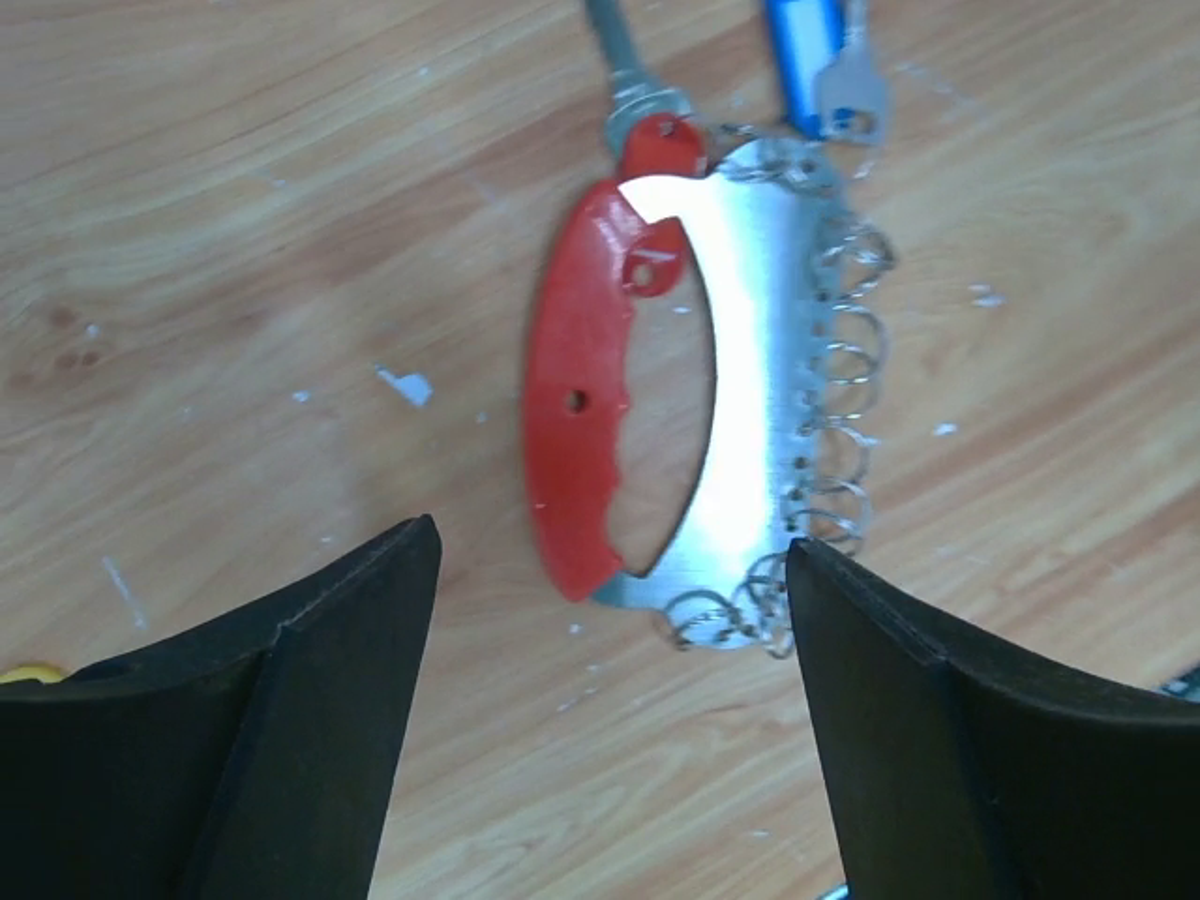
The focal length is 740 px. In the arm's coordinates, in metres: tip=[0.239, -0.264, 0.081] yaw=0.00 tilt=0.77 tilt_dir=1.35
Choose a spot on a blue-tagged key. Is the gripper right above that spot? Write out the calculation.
Blue-tagged key: at (797, 47)
Where the gripper would land: (564, 493)
Gap right in the image ~ 0.061 m
Gap up in the image ~ 0.125 m
Image right, in the arm's axes = (cos(yaw), sin(yaw)) = (cos(0.00), sin(0.00)) = (1.000, 0.000)
Image up, in the arm's axes = (-sin(yaw), cos(yaw)) = (0.000, 1.000)
Move = gap right * image right + gap up * image up = 0.061 * (1.000, 0.000) + 0.125 * (0.000, 1.000) = (0.061, 0.125) m
New position = tip + move = (0.239, -0.264) + (0.061, 0.125) = (0.300, -0.139) m
Length of the move = sqrt(0.061**2 + 0.125**2) = 0.139 m
Lined up (within 0.02 m)? 0.139 >= 0.02, so no
